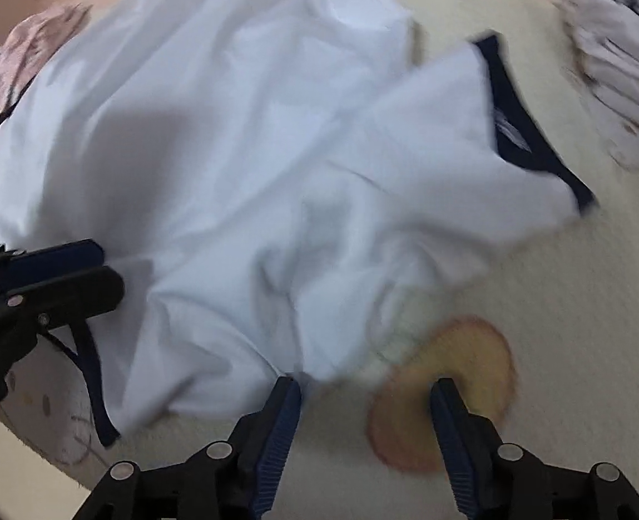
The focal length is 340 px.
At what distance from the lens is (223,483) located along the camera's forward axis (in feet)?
0.21

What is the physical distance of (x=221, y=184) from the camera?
125 millimetres

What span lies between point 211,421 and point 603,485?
124 millimetres

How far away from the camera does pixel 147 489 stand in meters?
0.06

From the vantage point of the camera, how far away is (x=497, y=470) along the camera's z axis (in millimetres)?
60

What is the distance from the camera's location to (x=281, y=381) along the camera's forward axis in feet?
0.35

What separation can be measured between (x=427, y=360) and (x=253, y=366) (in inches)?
2.32

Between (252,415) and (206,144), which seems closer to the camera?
(252,415)

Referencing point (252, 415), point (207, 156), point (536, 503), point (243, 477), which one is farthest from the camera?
point (207, 156)

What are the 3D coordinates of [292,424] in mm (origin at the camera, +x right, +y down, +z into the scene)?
(-10, 53, 102)

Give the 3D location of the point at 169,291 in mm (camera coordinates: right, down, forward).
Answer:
(-55, 10, 116)

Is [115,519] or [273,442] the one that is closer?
[115,519]

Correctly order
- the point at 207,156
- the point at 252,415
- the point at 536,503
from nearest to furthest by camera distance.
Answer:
the point at 536,503 → the point at 252,415 → the point at 207,156

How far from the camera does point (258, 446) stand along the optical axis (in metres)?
0.08

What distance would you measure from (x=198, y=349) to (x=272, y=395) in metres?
0.03

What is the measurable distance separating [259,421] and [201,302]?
4.6 centimetres

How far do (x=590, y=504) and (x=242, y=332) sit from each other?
0.369 feet

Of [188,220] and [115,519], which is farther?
[188,220]

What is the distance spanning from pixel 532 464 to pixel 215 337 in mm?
102

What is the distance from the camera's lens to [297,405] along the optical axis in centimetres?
10.8

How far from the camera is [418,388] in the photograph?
0.352 feet

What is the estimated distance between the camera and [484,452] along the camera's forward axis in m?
0.07

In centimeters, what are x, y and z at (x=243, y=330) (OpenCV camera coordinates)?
(-2.6, 2.3, 11.0)
